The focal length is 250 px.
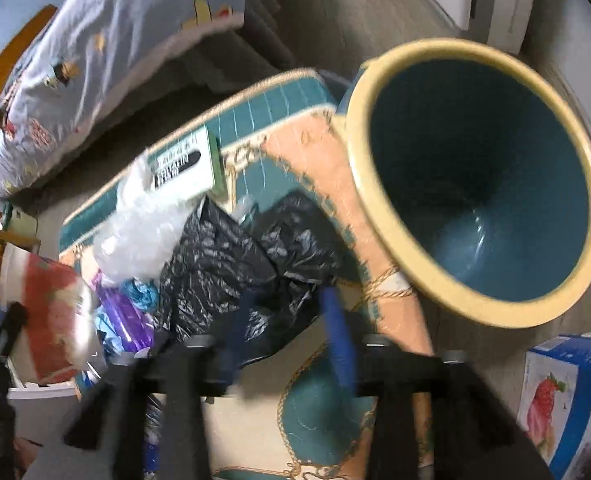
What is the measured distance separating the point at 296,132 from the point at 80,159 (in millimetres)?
1214

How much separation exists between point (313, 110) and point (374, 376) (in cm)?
21.6

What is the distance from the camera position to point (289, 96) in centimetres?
22.3

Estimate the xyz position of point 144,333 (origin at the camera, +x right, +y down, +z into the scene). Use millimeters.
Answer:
(-147, 93, 204)

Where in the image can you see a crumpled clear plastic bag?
(140,226)

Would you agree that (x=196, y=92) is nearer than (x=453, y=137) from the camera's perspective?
No

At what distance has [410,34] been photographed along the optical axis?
474 mm

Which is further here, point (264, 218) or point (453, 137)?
point (453, 137)

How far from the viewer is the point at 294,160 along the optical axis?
0.679ft

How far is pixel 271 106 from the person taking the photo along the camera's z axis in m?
0.227

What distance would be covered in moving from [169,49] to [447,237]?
1.685ft

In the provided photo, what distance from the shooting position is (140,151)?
2.129 ft

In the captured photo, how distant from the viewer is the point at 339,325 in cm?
9.3

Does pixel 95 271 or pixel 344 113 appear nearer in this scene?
pixel 344 113

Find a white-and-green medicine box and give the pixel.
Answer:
(185, 165)

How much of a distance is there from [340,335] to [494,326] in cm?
11.0

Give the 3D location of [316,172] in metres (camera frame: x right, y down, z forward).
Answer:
(0.017, -0.054, 0.198)

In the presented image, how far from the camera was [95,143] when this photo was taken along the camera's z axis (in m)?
0.793

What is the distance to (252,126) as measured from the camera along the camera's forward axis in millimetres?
230
